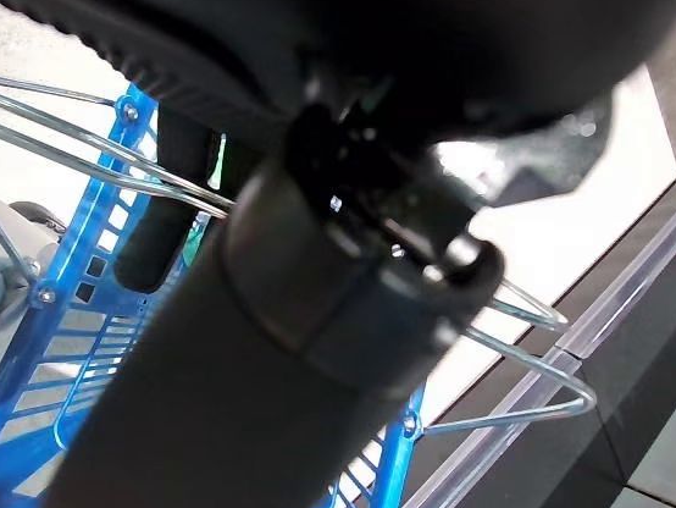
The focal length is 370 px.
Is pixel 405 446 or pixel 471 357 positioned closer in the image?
pixel 405 446

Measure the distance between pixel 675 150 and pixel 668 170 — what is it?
67mm

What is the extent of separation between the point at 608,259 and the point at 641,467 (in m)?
0.42

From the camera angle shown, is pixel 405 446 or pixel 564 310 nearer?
pixel 405 446

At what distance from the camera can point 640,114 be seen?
3.147 ft

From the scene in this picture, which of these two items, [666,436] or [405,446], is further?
[666,436]

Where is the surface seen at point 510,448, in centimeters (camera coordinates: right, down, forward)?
(25.9, 29.1, 53.2)

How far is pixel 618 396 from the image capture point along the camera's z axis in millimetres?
656

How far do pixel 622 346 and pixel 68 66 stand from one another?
3.145 ft

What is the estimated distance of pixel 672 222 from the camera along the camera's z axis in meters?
0.82

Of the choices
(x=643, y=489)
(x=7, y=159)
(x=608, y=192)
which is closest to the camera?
(x=7, y=159)

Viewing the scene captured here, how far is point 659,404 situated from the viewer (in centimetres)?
71.5

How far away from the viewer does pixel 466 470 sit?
1.703 feet

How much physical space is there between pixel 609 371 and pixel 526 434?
22.6 centimetres

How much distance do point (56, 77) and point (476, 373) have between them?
77.7 cm

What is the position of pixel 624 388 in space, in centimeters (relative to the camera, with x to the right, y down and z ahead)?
(52.4, 24.7, 66.4)

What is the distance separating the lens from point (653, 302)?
716 mm

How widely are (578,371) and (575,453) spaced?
138mm

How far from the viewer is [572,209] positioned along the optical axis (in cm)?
82.6

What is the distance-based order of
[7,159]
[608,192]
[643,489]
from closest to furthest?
[7,159], [643,489], [608,192]

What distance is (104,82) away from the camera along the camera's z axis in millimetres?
455

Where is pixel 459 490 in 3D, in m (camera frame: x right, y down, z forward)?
(0.173, 0.335, 0.497)

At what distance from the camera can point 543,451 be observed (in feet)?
1.85
